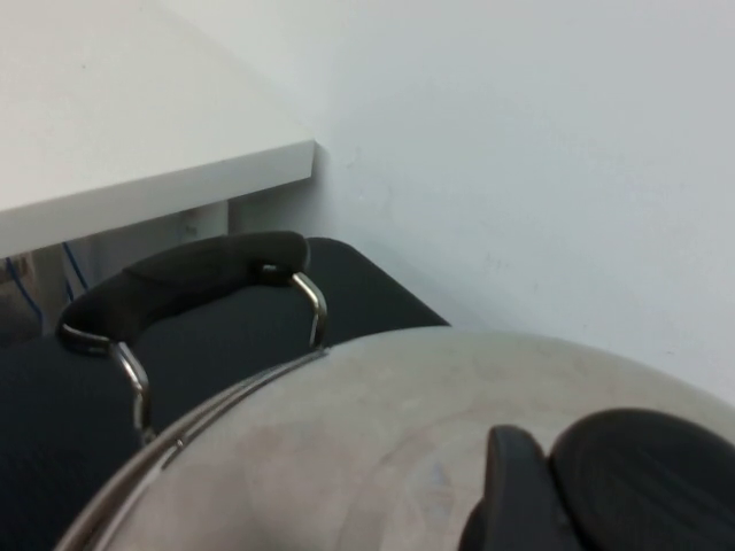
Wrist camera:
### How far is the surface at (533, 514) from me, looking through this camera? (Unit: centimetres) Return JSON.
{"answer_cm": 8.6}

### Could you estimate how far the surface at (505, 440) is from the camera? (Unit: centimetres) Return JSON.
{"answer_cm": 10.7}

### Is the camera more than 6 centimeters away from the surface at (518, 442)? Return JSON.
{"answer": true}

### From where this photo was taken, how far away is the surface at (536, 527)? (Unit: centimetres) Return JSON.
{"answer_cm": 8.3}

